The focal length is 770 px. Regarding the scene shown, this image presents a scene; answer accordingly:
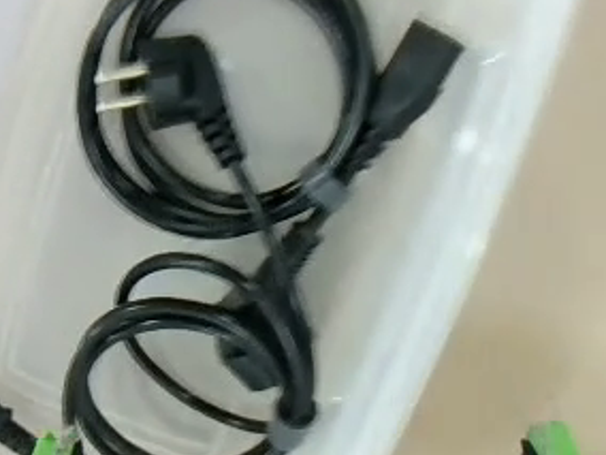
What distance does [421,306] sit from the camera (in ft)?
0.78

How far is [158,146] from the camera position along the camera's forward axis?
325 millimetres

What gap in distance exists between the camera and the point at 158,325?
0.943 feet

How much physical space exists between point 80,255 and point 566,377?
0.771ft

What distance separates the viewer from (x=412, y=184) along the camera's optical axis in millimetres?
334

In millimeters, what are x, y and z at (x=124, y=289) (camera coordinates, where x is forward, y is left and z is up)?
(292, 69, -24)

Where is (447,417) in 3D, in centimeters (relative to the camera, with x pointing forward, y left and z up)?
(35.6, -6.9, -9.0)

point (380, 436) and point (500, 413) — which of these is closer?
point (380, 436)

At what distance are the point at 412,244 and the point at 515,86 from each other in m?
0.12

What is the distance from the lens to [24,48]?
316 mm

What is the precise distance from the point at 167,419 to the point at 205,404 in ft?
0.09

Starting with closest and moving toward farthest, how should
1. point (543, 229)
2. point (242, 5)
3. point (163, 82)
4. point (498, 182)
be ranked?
point (498, 182)
point (163, 82)
point (242, 5)
point (543, 229)

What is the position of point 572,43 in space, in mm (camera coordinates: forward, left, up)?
(327, -121, 83)

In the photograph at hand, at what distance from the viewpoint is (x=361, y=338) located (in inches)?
13.66

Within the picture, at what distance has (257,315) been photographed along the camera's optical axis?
11.82 inches

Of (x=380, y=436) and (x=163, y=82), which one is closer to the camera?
(x=380, y=436)

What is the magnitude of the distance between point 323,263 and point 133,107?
10.5 centimetres

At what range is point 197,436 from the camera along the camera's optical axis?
35.3 centimetres

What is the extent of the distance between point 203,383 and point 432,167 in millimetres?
140

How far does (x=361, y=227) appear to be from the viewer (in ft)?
1.10

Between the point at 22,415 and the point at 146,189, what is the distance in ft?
0.42

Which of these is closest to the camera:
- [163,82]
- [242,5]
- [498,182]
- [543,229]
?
[498,182]

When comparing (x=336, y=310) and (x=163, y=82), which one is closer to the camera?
(x=163, y=82)
